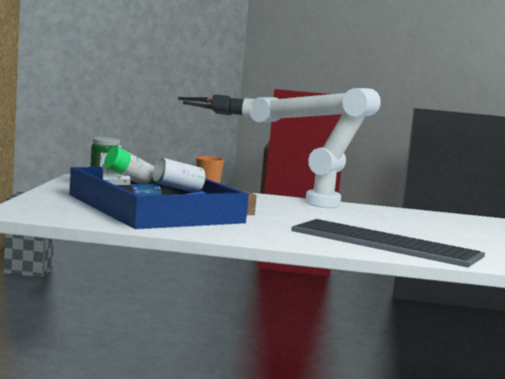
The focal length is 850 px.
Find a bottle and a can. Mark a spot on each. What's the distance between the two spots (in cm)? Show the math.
Bottle: pixel (129, 166), depth ~ 214.6 cm
Can: pixel (179, 175), depth ~ 213.7 cm
Gap across the image ~ 13.0 cm
Depth gap = 214.6 - 213.7 = 0.9 cm
Total distance = sqrt(gap across the image**2 + depth gap**2) = sqrt(13.0**2 + 0.9**2) = 13.0 cm
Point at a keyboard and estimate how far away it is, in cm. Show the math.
Location: (390, 242)
Edges: (296, 224), (480, 260)
Size in pixels = sqrt((480 - 296)**2 + (260 - 224)**2) = 187 px
Actual size ~ 43.3 cm
Depth = focal length * actual size / size in pixels = 850 * 43.3 / 187 = 196.8 cm
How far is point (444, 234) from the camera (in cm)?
216.4
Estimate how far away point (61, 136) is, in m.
5.175
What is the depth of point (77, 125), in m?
5.226
